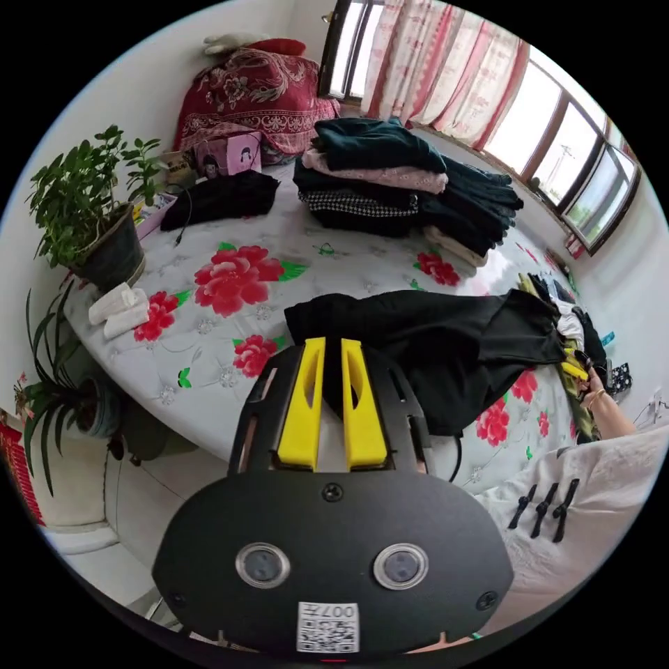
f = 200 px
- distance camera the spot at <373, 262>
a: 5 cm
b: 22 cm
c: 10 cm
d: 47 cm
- d: 47 cm
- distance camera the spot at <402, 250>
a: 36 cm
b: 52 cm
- b: 52 cm
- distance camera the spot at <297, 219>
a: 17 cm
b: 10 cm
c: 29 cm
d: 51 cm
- d: 51 cm
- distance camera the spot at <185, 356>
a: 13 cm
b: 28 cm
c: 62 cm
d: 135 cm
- b: 28 cm
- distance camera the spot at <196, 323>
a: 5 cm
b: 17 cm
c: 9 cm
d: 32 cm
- d: 32 cm
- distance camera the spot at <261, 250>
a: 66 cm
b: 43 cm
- b: 43 cm
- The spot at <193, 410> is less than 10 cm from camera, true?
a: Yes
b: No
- b: No
